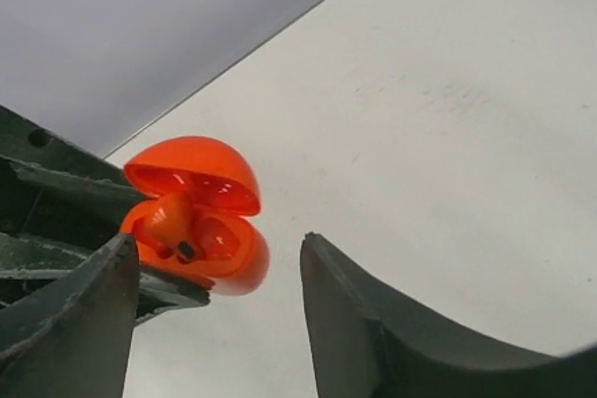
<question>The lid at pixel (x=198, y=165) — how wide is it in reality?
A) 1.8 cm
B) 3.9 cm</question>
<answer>A)</answer>
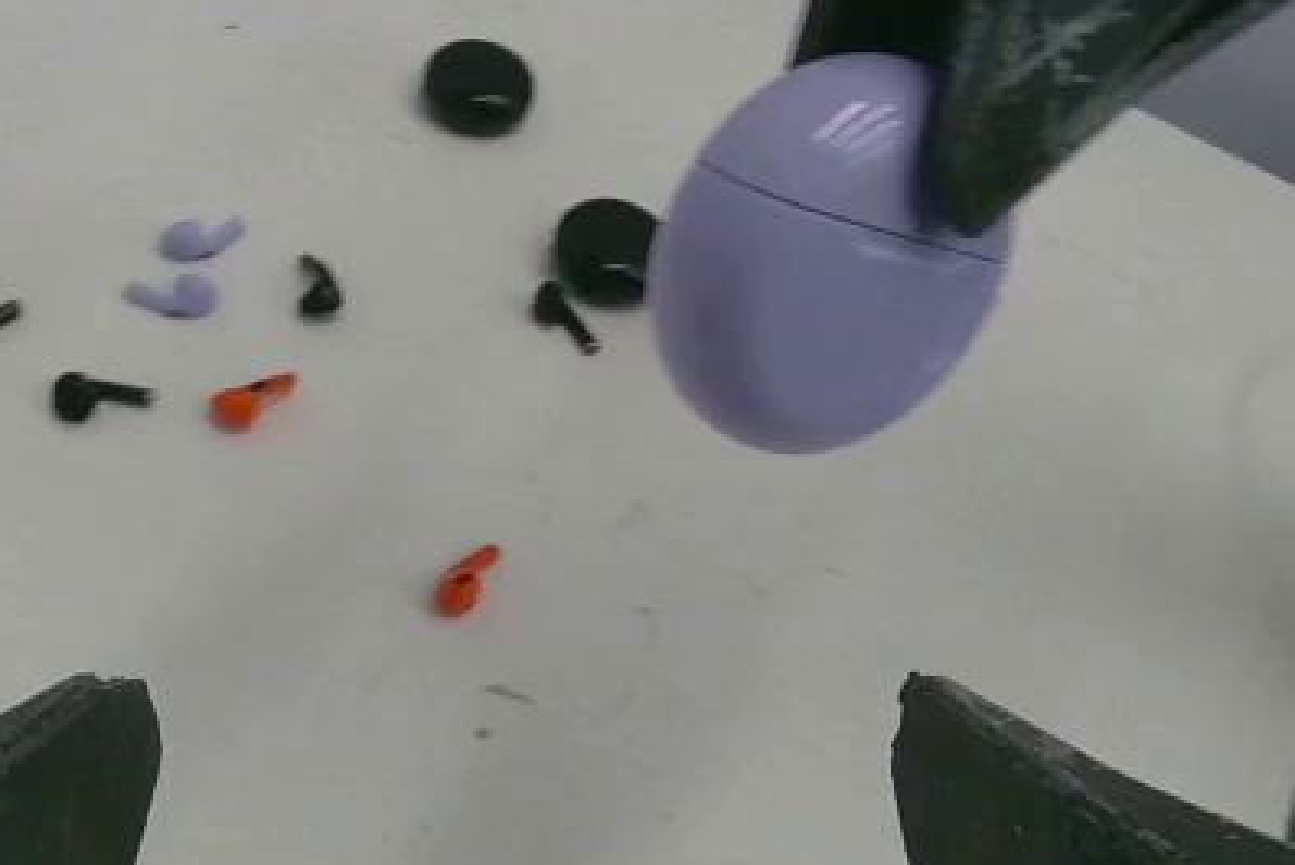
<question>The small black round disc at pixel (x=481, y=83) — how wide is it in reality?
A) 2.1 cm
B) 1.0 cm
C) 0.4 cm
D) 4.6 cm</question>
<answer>D)</answer>
